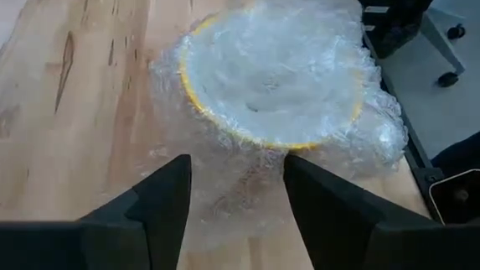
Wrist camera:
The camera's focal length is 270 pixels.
my fingertips and the bubble wrap located at (267,92): how far apart?
A) 0.068 m
B) 0.035 m
C) 0.133 m
D) 0.260 m
B

